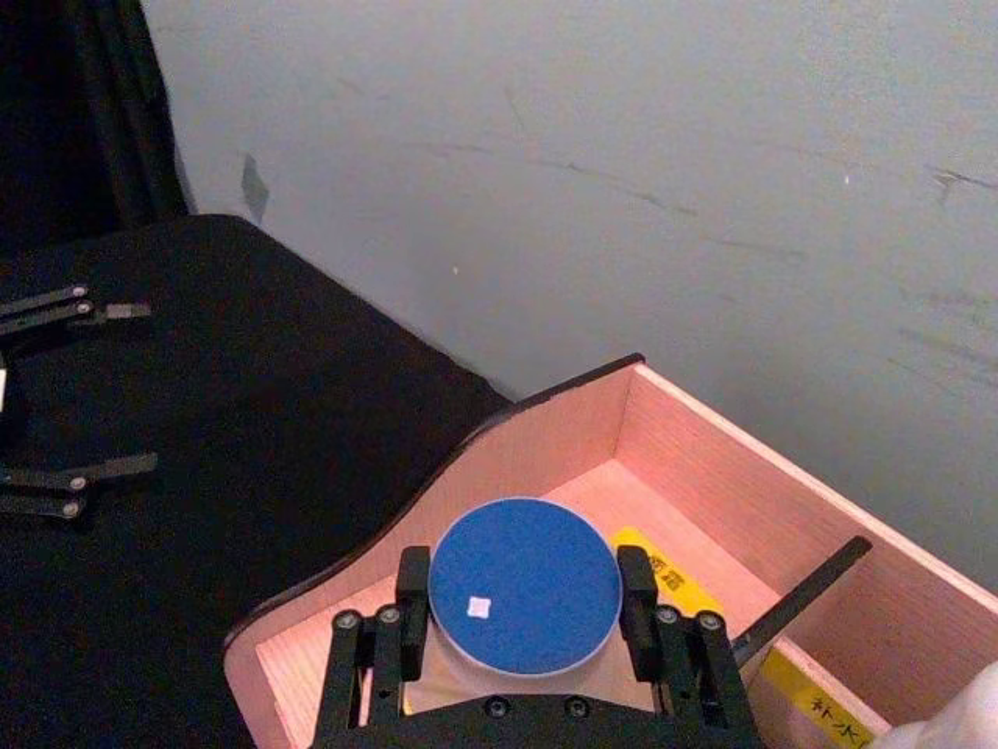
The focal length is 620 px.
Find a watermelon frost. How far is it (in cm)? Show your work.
Position in the image: (518, 590)
Endpoints: (436, 629), (611, 552)
Apparent size = √((611 − 436)² + (629 − 552)²) = 191 px
Real size ≈ 4.6 cm
Distance from the camera = focal length × real size ÷ apparent size = 620 × 4.6 ÷ 191 = 14.9 cm
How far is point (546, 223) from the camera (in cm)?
37.2
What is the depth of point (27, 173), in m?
0.710
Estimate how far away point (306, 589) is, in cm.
21.2
